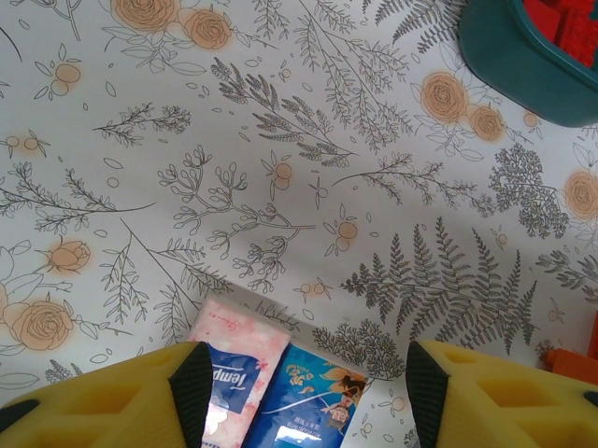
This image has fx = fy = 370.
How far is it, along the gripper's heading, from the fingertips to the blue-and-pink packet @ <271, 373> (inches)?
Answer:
2.9
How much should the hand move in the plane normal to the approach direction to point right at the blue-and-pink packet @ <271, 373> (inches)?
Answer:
0.7 to the left, 3.5 down
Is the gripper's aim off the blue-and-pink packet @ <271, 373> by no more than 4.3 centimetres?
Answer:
no
